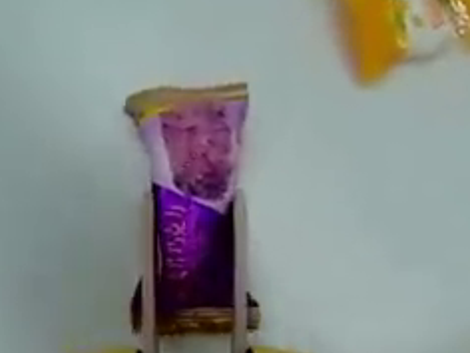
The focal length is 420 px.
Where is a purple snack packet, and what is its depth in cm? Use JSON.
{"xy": [192, 126], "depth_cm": 13.7}
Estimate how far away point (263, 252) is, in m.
0.143
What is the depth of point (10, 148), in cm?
15.6
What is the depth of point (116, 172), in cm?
15.2
